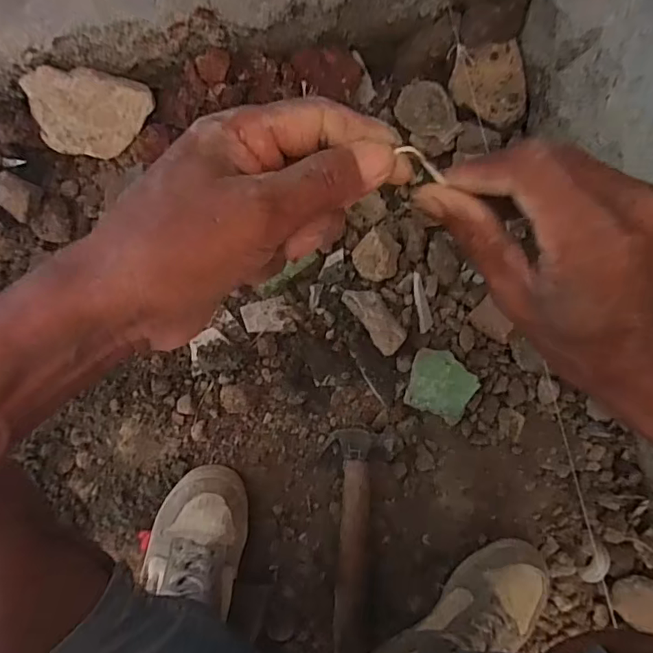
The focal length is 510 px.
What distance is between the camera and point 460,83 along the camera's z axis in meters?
0.65

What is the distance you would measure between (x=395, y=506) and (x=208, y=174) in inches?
21.27

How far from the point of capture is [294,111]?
20.2 centimetres

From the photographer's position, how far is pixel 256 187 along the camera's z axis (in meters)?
0.19

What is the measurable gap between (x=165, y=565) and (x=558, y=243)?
55.8cm

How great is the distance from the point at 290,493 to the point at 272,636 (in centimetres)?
16.5

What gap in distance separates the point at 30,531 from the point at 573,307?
28.1 centimetres

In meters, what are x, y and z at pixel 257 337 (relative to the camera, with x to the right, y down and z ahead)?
(-0.083, 0.013, 0.629)

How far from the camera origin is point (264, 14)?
0.56 metres

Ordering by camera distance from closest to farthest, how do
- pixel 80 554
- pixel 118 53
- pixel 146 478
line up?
pixel 80 554
pixel 118 53
pixel 146 478

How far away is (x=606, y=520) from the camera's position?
62.8 centimetres

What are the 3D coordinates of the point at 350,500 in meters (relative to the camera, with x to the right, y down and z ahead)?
(0.030, 0.207, 0.606)

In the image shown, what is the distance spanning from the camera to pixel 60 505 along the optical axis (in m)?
0.64

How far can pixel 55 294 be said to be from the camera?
0.590 ft

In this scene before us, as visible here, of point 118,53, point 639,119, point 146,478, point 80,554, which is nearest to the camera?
point 80,554

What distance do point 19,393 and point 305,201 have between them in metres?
0.13

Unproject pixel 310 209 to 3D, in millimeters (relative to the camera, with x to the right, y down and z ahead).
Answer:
(-6, -45, 197)

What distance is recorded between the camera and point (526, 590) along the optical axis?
1.917 feet

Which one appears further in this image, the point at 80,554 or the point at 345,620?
the point at 345,620

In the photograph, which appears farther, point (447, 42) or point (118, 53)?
point (447, 42)

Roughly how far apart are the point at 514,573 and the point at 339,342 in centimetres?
34.1

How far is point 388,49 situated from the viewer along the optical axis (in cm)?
68.9

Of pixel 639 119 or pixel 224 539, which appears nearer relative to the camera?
pixel 639 119
